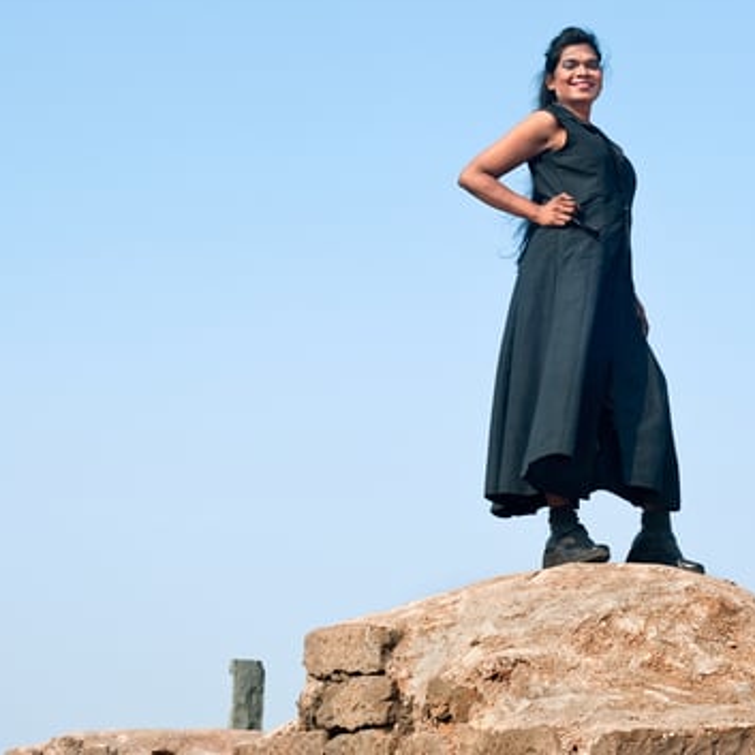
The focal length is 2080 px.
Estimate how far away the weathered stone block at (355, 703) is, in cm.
546.9
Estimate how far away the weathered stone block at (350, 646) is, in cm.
557.8
